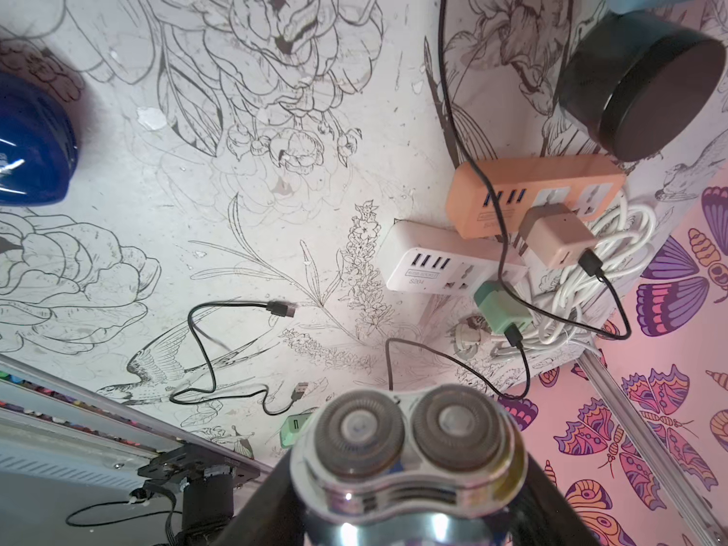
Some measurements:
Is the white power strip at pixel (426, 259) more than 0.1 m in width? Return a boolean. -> false
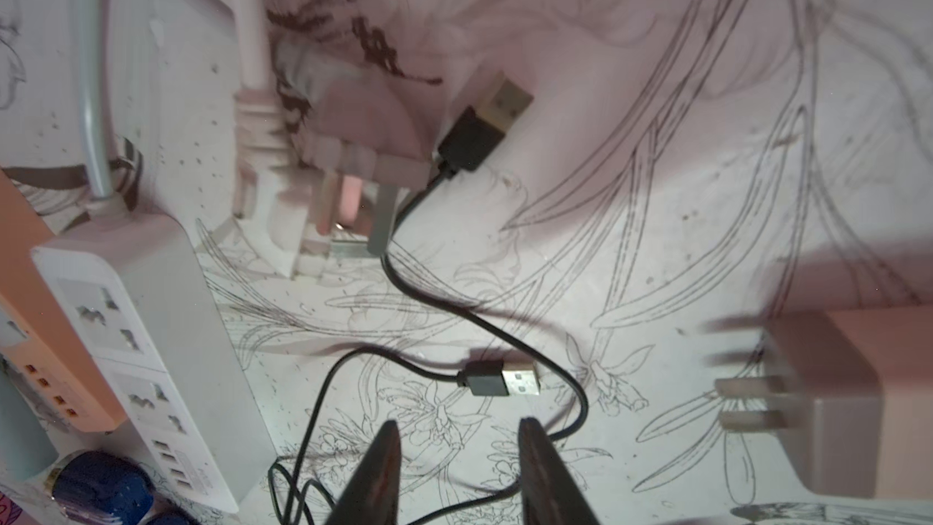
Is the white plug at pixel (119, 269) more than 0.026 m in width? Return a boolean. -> true
